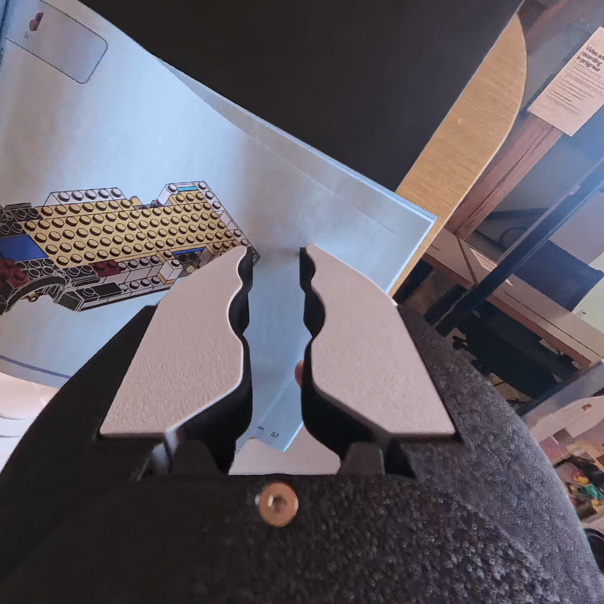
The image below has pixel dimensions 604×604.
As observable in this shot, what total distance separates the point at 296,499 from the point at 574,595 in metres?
0.04

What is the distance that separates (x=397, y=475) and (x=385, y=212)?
0.324ft

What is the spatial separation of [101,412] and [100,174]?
9.7cm

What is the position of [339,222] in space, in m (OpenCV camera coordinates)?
(0.014, -0.033, 0.135)

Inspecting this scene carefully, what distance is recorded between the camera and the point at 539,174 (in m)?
3.00

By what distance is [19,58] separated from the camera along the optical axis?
108 millimetres

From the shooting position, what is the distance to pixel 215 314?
90 mm

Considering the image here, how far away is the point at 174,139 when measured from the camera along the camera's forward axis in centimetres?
12.2

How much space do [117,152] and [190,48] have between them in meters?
0.05

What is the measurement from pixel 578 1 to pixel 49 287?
4.75 meters

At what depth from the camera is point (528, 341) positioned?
1.50 m

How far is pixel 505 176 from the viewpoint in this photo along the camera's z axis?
6.724 ft

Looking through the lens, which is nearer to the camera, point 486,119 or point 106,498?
point 106,498

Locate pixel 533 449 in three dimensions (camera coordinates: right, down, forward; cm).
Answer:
(4.1, 2.6, 6.7)

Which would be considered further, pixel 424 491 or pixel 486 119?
pixel 486 119

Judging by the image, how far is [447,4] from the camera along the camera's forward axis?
0.394 ft

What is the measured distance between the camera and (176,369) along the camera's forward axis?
7.5 centimetres

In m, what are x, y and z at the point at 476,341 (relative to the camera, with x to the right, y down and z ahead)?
(0.884, 0.186, 1.820)

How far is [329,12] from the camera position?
0.388ft
